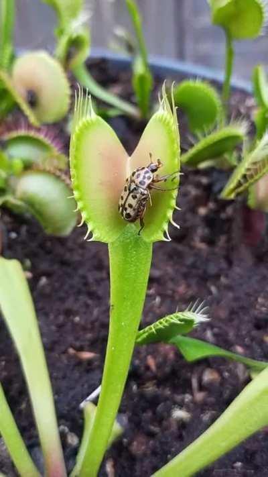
The estimated length of the beetle spotted elytra is 1.4 cm.
